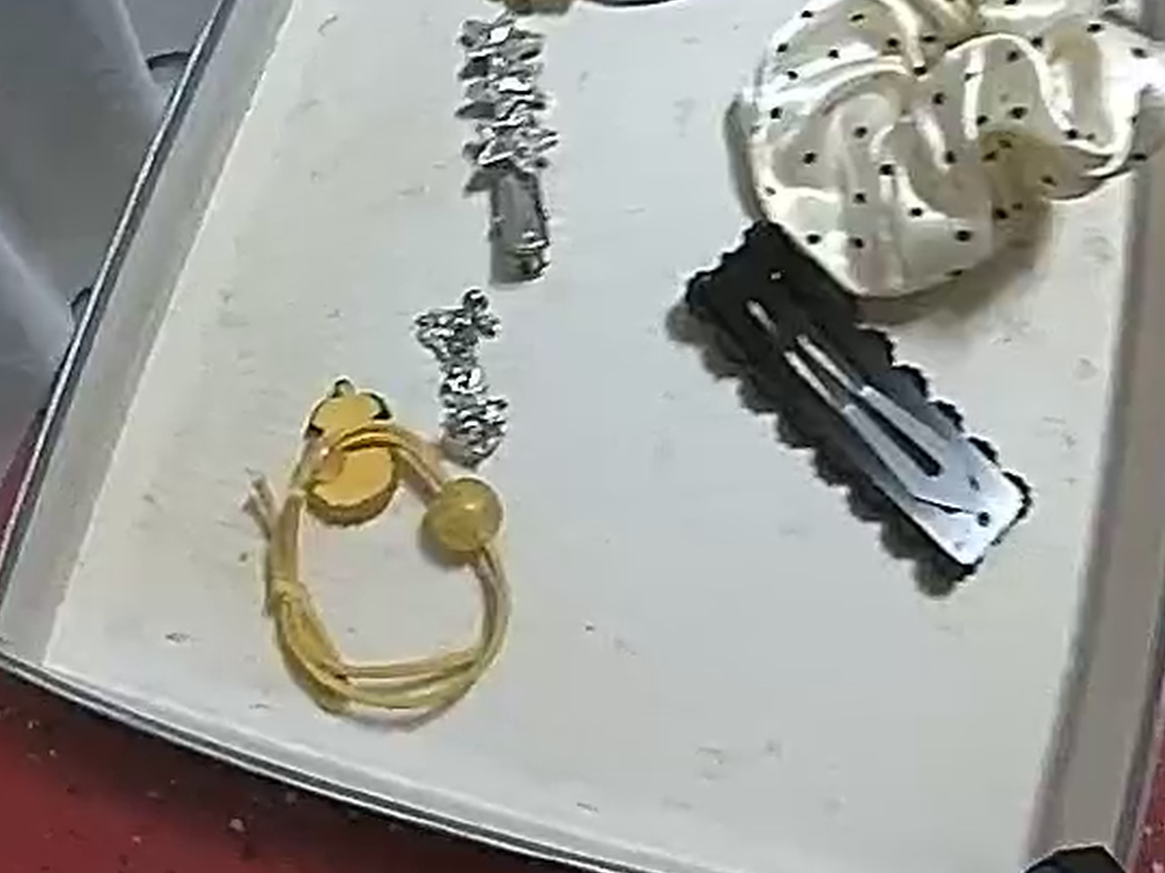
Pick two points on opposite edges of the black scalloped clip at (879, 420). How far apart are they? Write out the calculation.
Actual size ≈ 7.8 cm
Opposite edges: (722, 259), (998, 543)
Size in the image = √((998 - 722)² + (543 - 259)²) = 396 px
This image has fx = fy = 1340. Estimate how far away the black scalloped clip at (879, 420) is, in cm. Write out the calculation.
Distance from the camera = focal length · actual size / size in the image = 1340 · 7.8 / 396 = 26.4 cm
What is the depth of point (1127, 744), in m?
0.22
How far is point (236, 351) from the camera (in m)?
0.26
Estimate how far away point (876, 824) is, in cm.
23.6
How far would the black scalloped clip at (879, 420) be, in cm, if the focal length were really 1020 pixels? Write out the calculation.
Distance from the camera = focal length · actual size / size in the image = 1020 · 7.8 / 396 = 20.1 cm
